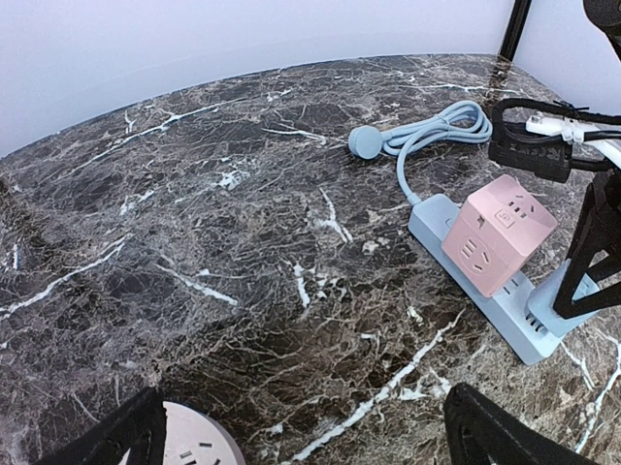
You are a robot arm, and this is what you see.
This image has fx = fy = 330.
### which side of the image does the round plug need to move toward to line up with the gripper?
left

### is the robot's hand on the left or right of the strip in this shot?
left

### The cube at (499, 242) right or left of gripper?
right

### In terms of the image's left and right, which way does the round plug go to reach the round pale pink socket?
left

